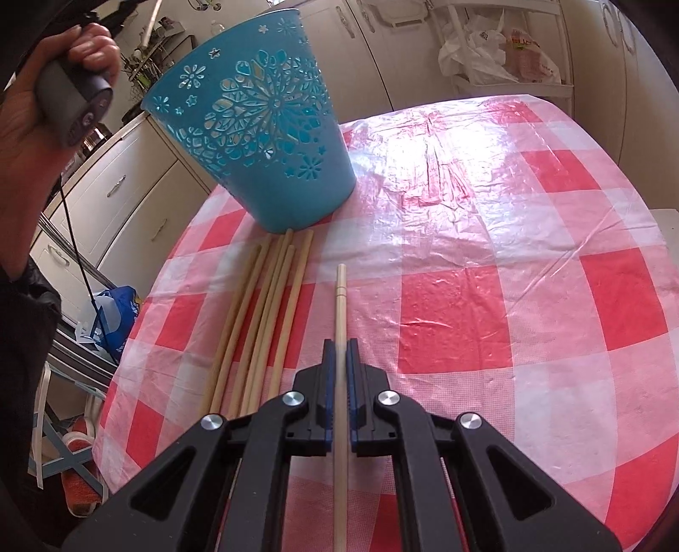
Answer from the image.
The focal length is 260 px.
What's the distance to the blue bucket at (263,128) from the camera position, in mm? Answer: The depth is 133 millimetres.
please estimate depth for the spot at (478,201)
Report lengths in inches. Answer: Somewhere near 6.0 inches.
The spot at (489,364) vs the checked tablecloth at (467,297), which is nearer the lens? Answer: I'd say the spot at (489,364).
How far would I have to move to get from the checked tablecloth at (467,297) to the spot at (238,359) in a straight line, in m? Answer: They're about 0.142 metres apart.
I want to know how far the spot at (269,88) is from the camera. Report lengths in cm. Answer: The camera is 11.7 centimetres from the spot at (269,88).
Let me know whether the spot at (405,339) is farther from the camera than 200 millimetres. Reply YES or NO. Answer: NO
